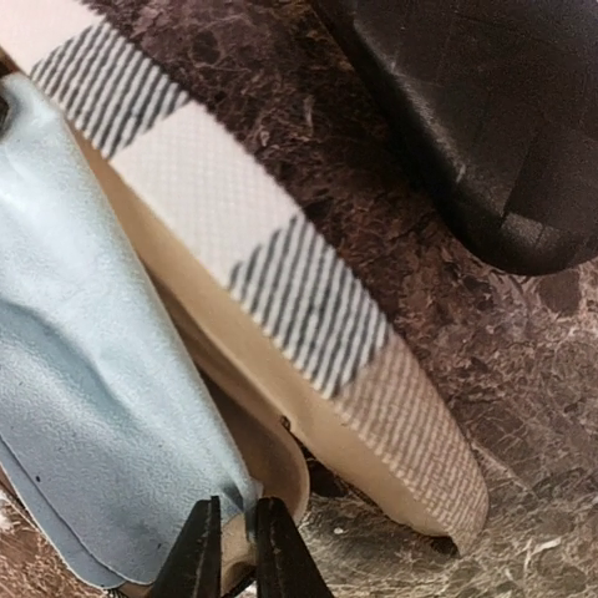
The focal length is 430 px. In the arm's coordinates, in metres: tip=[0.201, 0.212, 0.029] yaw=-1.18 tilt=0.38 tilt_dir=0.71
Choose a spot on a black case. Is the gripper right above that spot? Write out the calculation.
Black case: at (498, 125)
Where the gripper would land: (248, 477)
Offset right in the image ≈ 0.050 m
Offset up in the image ≈ 0.085 m
Image right, in the arm's axes = (cos(yaw), sin(yaw)) = (cos(-1.18), sin(-1.18)) = (0.381, -0.925)
Image up, in the arm's axes = (-sin(yaw), cos(yaw)) = (0.925, 0.381)
Move = offset right × image right + offset up × image up = 0.050 × (0.381, -0.925) + 0.085 × (0.925, 0.381) = (0.098, -0.014) m
Target = tip + move = (0.201, 0.212) + (0.098, -0.014) = (0.299, 0.198) m
Length of the move = √(0.098² + (-0.014)²) = 0.099 m
Lined up (within 0.02 m)? 0.099 ≥ 0.02, so no
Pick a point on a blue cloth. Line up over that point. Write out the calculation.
Blue cloth: at (62, 336)
Where the gripper would land: (248, 477)
Offset right in the image ≈ -0.048 m
Offset up in the image ≈ 0.041 m
Image right, in the arm's axes = (cos(yaw), sin(yaw)) = (cos(-1.18), sin(-1.18)) = (0.381, -0.925)
Image up, in the arm's axes = (-sin(yaw), cos(yaw)) = (0.925, 0.381)
Move = offset right × image right + offset up × image up = -0.048 × (0.381, -0.925) + 0.041 × (0.925, 0.381) = (0.020, 0.060) m
Target = tip + move = (0.201, 0.212) + (0.020, 0.060) = (0.221, 0.272) m
Length of the move = √(0.020² + 0.060²) = 0.063 m
Lined up before moving (within 0.02 m)? 0.063 ≥ 0.02, so no
